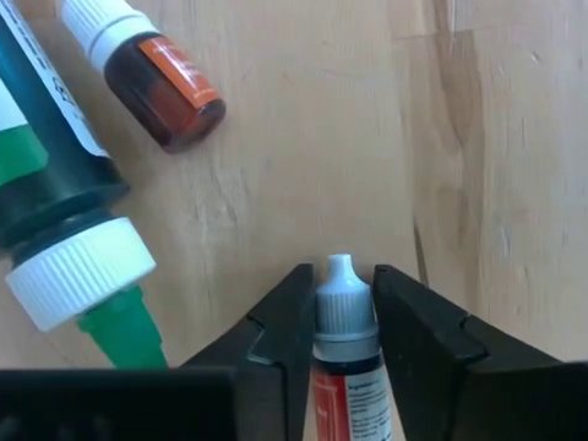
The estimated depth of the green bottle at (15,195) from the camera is 0.074 m.
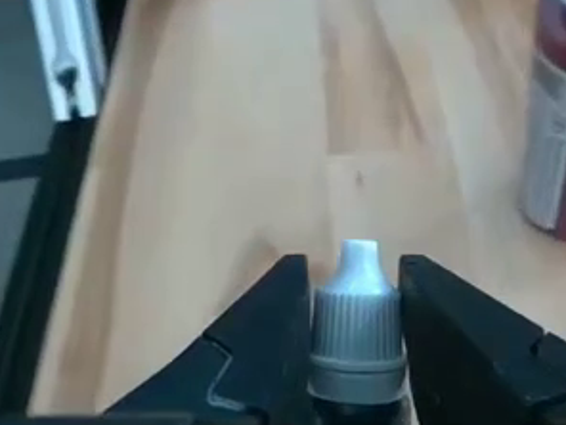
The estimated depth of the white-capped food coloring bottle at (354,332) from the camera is 0.100 m.
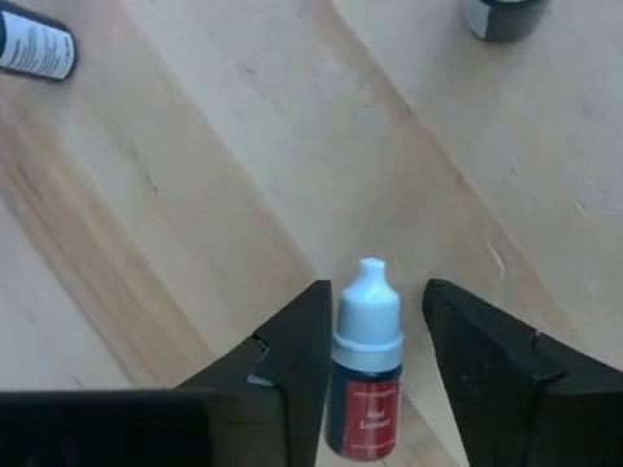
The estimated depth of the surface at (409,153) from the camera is 0.093 m.
